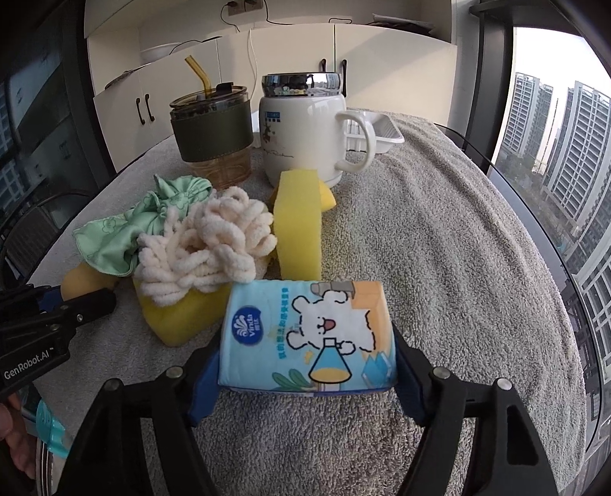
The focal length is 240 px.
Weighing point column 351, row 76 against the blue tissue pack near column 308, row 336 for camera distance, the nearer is the blue tissue pack near column 308, row 336.
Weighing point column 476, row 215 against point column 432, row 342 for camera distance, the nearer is point column 432, row 342.
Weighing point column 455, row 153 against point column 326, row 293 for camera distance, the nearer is point column 326, row 293.
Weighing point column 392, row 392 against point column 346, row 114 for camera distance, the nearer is point column 392, row 392.
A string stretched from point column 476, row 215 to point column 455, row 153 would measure 21.3cm.
